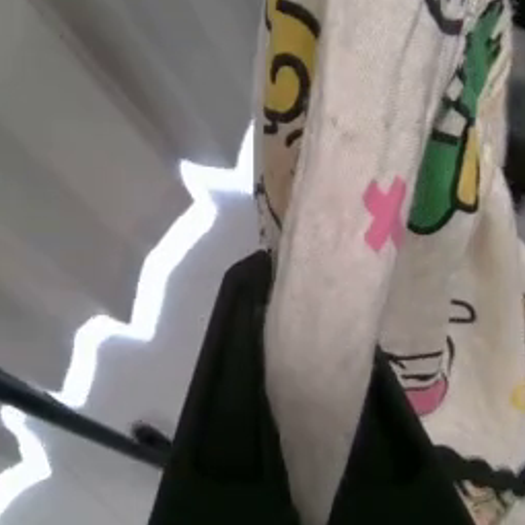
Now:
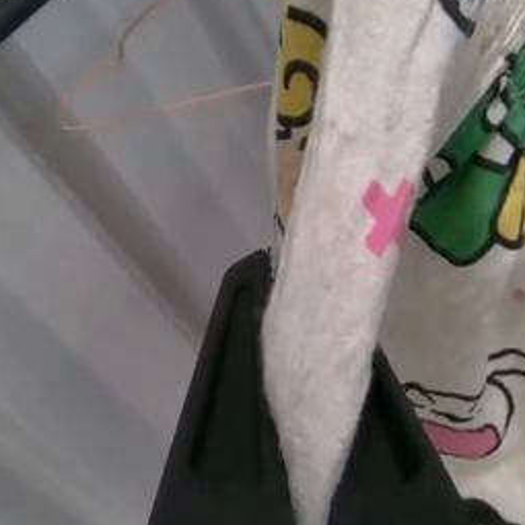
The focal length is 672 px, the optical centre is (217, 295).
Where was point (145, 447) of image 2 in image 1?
[68, 214]
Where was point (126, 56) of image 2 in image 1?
out of view
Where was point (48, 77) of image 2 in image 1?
out of view
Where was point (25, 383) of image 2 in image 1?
out of view
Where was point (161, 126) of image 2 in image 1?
out of view
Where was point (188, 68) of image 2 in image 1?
out of view
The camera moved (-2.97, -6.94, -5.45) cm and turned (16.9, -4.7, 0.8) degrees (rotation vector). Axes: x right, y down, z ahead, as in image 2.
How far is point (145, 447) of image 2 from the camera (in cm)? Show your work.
Same point in image 1: (68, 214)
Lens distortion: small
Without the rotation = (68, 214) rotated by (-16.9, 4.7, -0.8) degrees = (125, 415)
Parallax in y = 415 - 447 = -32 px
Pixels from centre = 415 - 295 = 120 px
Depth = (focal length * move down - pixels from centre * move ahead) / parallax = (672 * (-6.94) - 120 * (-5.45)) / (-32) = (-4663.68 - (-654)) / (-32) = -4009.68 / (-32) = 125.3 cm
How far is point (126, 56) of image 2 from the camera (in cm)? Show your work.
Same point in image 1: out of view, so can't triangulate
Estimated depth ~ 101.7 cm
